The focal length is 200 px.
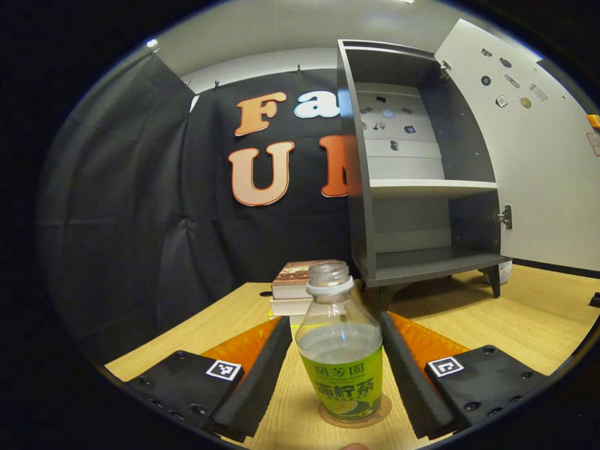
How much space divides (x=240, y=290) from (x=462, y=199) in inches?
33.87

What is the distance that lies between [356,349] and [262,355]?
5.9 centimetres

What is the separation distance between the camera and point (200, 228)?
33.53 inches

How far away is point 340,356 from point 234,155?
933 millimetres

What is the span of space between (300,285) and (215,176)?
29.12 inches

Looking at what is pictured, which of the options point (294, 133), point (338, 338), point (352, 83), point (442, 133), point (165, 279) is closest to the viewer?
point (338, 338)

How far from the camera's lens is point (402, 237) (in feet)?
1.907

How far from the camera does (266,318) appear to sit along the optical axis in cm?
46.1

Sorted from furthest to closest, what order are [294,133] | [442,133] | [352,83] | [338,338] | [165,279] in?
[294,133]
[165,279]
[442,133]
[352,83]
[338,338]

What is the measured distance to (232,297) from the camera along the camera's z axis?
0.629 meters

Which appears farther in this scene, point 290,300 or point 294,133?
point 294,133

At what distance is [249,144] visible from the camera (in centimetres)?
83.8

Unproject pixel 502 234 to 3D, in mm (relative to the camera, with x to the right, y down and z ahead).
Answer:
(477, 24, 289)

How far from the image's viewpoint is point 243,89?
2.877 ft

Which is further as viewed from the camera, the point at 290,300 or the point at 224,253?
the point at 224,253

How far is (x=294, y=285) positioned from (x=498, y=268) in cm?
50.6

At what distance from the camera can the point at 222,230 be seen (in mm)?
869

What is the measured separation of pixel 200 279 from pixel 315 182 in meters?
0.711

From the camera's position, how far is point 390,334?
0.102m

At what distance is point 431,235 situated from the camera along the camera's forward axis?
0.562 meters

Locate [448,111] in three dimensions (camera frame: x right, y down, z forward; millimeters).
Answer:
(476, -447, 426)

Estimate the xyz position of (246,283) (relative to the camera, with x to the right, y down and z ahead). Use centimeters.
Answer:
(-23.6, 28.1, 80.7)

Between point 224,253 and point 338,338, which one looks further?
point 224,253
